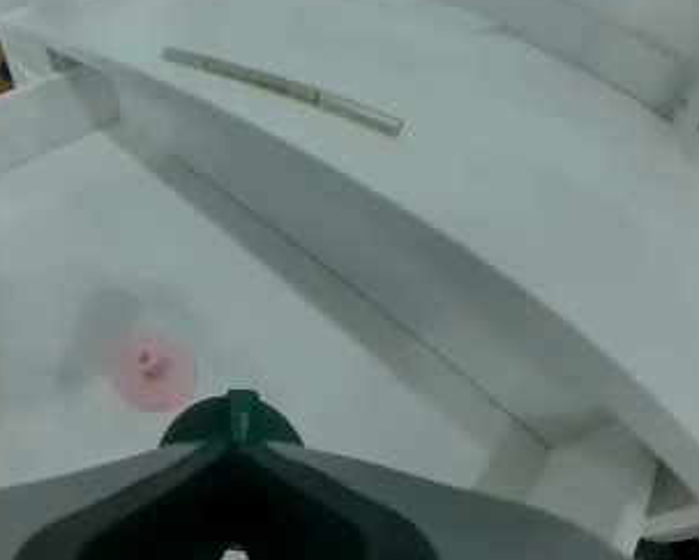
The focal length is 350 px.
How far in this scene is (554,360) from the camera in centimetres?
11.0

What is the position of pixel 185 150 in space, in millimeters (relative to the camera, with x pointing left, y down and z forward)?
(154, -129, 299)

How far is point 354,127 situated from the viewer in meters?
0.15

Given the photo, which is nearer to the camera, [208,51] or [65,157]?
[208,51]

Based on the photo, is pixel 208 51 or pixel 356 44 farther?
pixel 356 44

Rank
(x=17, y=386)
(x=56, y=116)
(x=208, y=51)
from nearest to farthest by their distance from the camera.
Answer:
1. (x=17, y=386)
2. (x=208, y=51)
3. (x=56, y=116)

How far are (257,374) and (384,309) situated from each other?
100 millimetres

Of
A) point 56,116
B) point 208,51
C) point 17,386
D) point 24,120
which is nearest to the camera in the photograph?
point 17,386

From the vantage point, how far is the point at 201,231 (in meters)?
0.26

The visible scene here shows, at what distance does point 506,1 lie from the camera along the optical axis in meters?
0.48

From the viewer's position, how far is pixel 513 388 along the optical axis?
0.21 meters

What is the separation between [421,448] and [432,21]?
0.47m

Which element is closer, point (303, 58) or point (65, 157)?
point (303, 58)

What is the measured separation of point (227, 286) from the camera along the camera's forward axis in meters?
0.23

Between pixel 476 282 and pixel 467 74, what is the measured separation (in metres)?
0.21

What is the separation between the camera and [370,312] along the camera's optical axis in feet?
0.82

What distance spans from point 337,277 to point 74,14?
0.45m

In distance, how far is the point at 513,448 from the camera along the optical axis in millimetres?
216

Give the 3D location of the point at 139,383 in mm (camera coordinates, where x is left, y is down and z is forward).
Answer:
(120, 64, 175)

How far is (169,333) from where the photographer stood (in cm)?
20.1

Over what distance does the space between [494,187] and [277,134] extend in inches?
3.54

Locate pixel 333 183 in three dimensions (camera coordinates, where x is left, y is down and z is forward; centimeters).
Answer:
(0.5, -3.5, 12.7)

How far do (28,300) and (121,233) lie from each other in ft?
0.30
